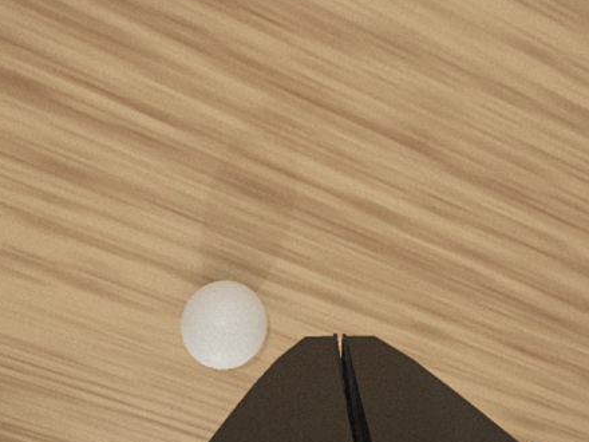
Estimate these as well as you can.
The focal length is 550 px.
The ball at <224, 324> appears at a camera distance of 259 millimetres.
Comparing point <554, 288> with point <362, 20>, the object at greater depth is point <554, 288>.
Along the camera's viewing axis, point <192, 415> is 329 millimetres out.
